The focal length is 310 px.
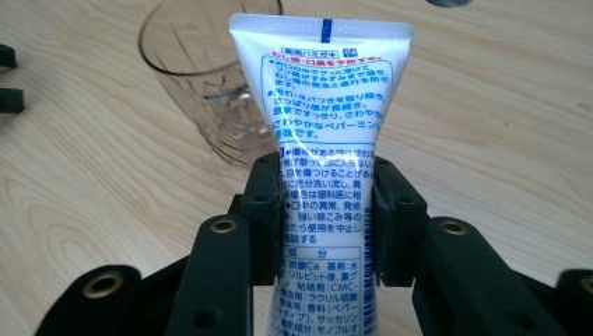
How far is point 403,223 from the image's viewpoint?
7.5cm

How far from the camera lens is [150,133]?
261 mm

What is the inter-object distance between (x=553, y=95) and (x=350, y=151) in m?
0.225

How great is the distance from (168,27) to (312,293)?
0.168m

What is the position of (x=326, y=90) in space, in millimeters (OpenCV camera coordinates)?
(9, -23, 89)

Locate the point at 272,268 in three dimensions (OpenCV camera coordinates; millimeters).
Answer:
(-6, 26, 79)

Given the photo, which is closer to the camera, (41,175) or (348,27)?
(348,27)

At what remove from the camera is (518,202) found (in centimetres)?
18.9

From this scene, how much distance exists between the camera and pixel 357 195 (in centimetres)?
8.5

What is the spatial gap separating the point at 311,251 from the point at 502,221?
160 mm

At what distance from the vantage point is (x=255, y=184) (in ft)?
0.273

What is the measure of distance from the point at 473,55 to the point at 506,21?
0.169 ft

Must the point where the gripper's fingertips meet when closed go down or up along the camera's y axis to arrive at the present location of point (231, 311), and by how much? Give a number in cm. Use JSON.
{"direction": "down", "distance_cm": 1.7}

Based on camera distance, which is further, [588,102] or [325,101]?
[588,102]

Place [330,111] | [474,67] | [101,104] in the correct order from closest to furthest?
[330,111]
[474,67]
[101,104]

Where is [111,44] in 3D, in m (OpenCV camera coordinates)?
(-0.203, -0.136, 0.331)

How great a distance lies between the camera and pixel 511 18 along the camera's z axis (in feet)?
0.862

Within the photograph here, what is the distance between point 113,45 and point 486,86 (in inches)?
14.37

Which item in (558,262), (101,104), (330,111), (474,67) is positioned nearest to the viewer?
(330,111)

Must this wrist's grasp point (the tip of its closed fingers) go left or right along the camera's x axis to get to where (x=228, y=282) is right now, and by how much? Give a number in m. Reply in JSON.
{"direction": "left", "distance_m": 0.021}

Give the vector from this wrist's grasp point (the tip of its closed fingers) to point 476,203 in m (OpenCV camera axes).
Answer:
(0.106, 0.016, 0.080)

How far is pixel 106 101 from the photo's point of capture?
0.289m

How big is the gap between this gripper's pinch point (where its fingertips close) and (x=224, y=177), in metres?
0.133

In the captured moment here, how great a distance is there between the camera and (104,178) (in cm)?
24.6

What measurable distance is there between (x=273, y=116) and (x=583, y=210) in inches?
8.11

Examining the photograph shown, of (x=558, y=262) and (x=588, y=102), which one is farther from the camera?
(x=588, y=102)

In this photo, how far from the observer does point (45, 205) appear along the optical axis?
0.242 metres
